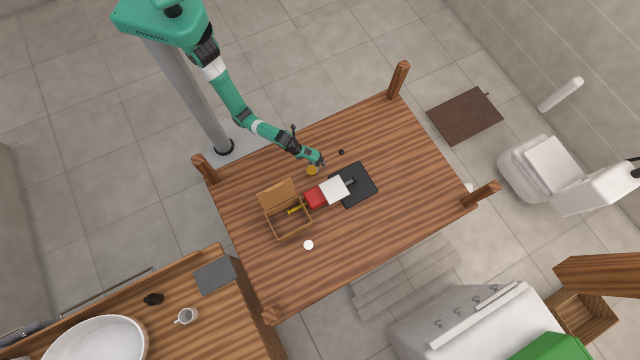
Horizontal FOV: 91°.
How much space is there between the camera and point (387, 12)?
3.257 m

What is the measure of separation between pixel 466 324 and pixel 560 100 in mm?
2035

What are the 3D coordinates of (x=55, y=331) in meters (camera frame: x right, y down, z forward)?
(-1.300, 0.744, 1.537)

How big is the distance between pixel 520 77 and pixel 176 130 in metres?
3.184

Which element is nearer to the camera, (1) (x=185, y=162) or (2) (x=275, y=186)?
(2) (x=275, y=186)

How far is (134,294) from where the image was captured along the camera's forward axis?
63.29 inches

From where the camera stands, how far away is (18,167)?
260.6 cm

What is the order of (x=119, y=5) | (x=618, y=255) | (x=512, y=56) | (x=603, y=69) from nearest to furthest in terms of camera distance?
(x=119, y=5), (x=618, y=255), (x=603, y=69), (x=512, y=56)

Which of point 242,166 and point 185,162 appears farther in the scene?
point 185,162

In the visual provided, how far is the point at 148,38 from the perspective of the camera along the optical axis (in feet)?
3.907

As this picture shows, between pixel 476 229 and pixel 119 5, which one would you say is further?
pixel 476 229

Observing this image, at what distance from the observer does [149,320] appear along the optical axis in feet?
5.154

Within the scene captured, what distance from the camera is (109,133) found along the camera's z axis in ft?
8.951

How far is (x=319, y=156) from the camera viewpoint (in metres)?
1.558

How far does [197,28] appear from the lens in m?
1.165

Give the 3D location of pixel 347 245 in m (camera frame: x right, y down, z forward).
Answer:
(0.146, 0.349, 1.664)

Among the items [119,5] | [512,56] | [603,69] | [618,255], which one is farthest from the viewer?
[512,56]

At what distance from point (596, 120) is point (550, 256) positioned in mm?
1144

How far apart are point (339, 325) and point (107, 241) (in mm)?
1897

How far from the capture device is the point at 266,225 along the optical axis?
1.686 metres

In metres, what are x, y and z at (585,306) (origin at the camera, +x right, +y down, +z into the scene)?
(2.013, 0.959, 2.371)

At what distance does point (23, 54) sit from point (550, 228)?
16.337 ft

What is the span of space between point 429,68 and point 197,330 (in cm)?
289.8
